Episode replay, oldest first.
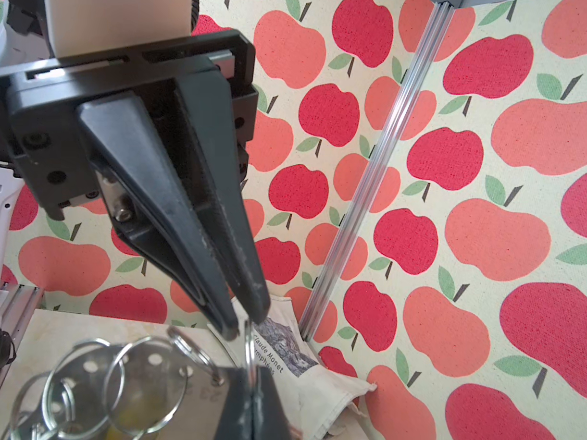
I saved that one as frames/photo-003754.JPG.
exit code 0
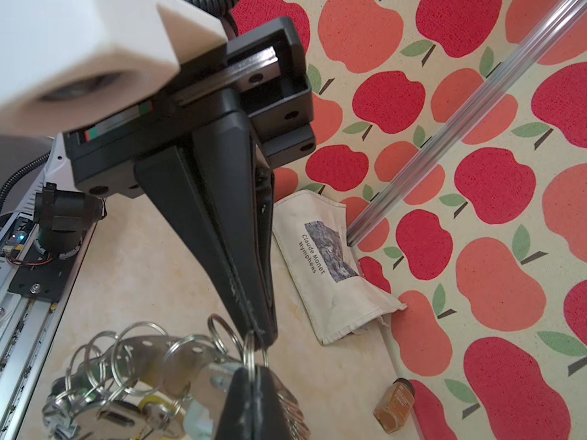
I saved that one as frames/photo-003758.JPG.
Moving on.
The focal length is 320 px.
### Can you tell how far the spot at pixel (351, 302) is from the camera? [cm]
75 cm

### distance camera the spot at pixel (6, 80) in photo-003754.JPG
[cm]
9 cm

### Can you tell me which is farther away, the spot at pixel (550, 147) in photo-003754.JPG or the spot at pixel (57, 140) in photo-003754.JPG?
the spot at pixel (550, 147) in photo-003754.JPG

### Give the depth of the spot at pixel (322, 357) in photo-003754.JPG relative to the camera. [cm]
98 cm

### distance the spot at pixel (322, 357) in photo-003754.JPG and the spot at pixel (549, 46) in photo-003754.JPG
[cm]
86 cm

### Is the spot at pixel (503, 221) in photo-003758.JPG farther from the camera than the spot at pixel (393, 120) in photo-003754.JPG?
nope

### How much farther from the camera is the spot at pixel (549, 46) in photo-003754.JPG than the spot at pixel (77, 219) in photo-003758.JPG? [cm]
25 cm

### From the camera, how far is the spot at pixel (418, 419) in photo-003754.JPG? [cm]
73 cm

